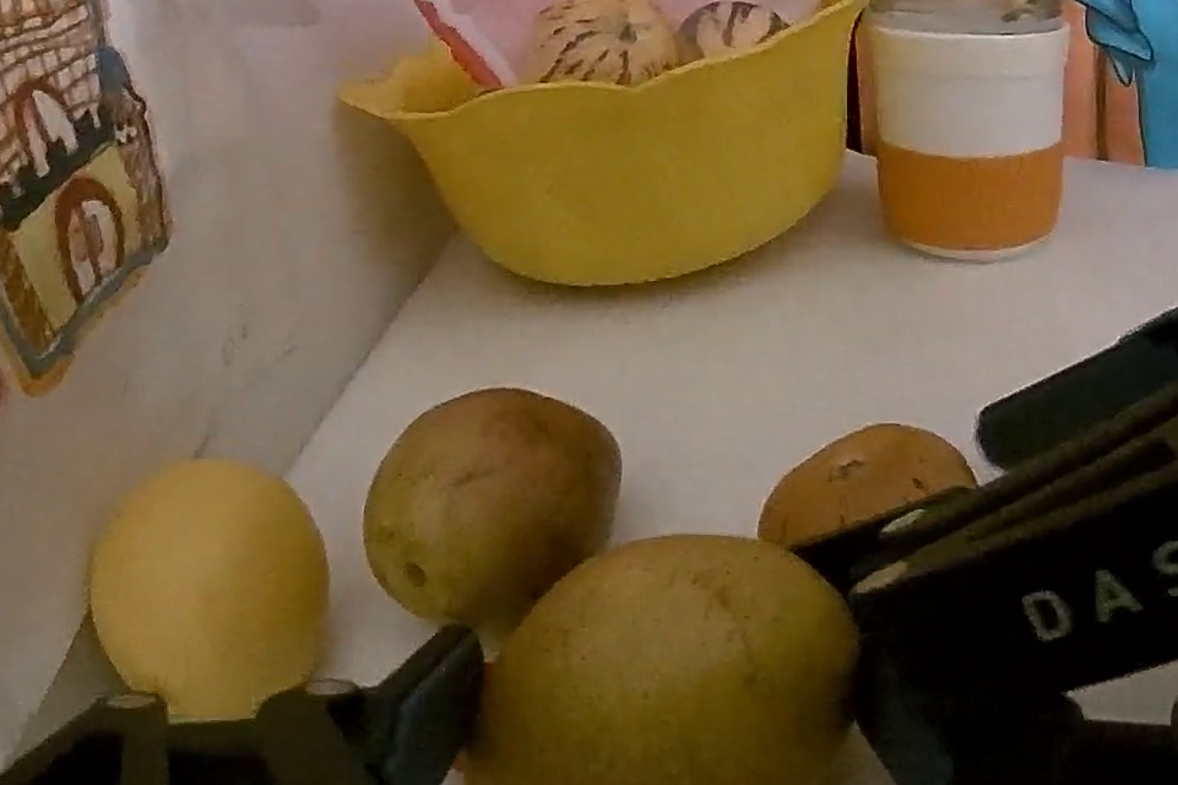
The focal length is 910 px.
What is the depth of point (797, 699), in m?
0.12
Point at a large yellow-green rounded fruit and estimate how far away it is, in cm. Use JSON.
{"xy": [667, 703], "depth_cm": 12.1}
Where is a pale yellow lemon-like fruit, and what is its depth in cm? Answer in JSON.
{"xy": [209, 580], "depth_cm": 16.7}
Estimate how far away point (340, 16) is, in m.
0.33
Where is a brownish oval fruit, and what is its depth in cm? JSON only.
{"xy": [488, 507], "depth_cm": 17.7}
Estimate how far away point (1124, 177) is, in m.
0.41
